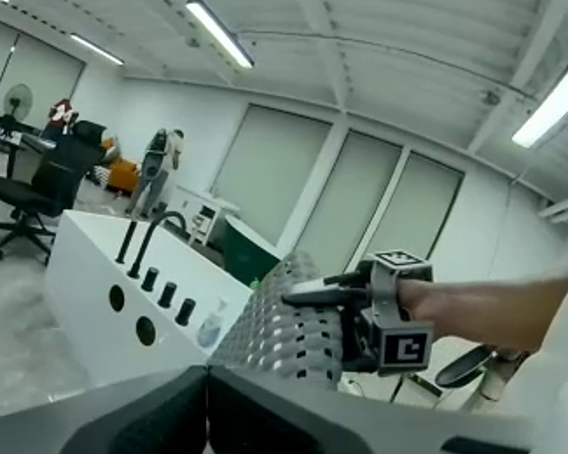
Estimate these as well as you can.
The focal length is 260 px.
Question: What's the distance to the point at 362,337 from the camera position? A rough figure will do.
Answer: 11 inches

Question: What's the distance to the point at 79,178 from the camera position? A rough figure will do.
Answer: 61 inches

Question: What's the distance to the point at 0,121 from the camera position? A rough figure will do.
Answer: 117 inches

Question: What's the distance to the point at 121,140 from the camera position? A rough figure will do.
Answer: 200 inches

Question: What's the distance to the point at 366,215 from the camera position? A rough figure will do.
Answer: 140 inches

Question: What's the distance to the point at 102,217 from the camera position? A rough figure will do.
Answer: 50 inches

